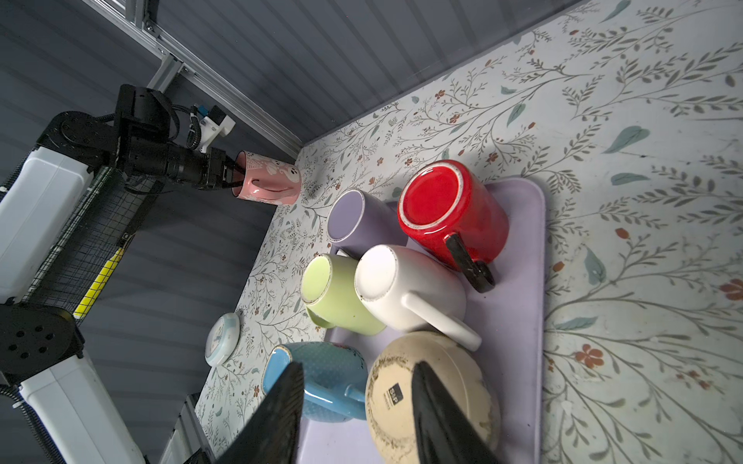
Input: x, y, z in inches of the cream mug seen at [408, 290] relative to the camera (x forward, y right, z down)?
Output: (8.8, 1.7, 2.0)
